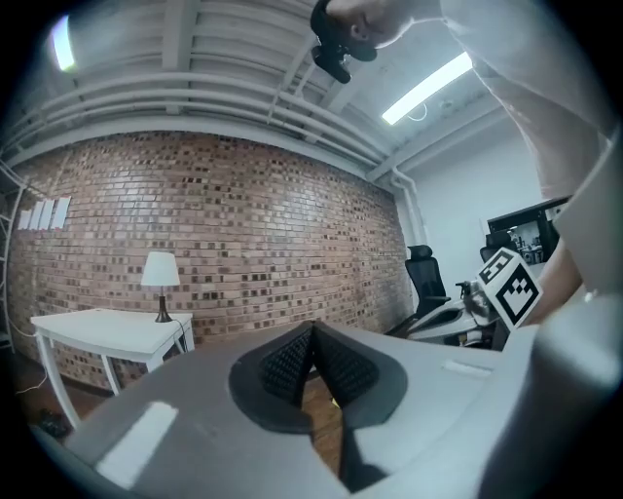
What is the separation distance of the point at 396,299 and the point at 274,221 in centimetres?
201.0

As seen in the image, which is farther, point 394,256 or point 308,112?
point 394,256

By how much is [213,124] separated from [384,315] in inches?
118.67

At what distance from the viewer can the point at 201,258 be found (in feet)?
2.941

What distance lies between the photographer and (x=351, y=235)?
1698 millimetres

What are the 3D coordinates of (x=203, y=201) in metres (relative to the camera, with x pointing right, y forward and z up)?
(-0.830, 0.971, 0.364)

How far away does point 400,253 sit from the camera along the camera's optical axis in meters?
2.242

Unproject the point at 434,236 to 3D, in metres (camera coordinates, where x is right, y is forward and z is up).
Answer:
(1.925, 1.879, 0.179)

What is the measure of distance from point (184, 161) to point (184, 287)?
1049 millimetres

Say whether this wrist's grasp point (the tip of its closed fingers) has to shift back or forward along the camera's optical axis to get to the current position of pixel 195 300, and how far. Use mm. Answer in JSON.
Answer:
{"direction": "forward", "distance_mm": 709}

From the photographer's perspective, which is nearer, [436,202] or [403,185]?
[436,202]

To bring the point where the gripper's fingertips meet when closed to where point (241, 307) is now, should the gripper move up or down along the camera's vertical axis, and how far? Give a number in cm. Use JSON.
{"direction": "down", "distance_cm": 38.1}

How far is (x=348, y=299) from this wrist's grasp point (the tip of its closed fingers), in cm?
149.7

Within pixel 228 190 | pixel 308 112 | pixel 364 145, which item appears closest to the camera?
pixel 228 190

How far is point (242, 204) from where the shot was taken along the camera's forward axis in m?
1.130

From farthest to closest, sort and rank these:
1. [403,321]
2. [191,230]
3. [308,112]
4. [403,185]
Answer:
[403,185] > [403,321] > [308,112] > [191,230]

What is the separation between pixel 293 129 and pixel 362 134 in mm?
847

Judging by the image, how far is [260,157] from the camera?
1.302 meters

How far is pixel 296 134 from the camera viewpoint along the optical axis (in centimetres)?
162.1

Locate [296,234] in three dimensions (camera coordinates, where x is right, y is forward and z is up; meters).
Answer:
(-0.128, 1.327, 0.123)

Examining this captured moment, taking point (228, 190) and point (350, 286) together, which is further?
point (350, 286)

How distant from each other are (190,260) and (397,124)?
3002 mm

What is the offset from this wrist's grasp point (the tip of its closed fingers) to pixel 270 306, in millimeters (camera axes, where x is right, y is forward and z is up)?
(-321, 965, -403)

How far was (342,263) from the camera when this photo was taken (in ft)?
5.025

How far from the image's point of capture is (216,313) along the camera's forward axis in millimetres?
874

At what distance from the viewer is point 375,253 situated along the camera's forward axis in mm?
1861

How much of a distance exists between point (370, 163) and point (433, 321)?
7.749ft
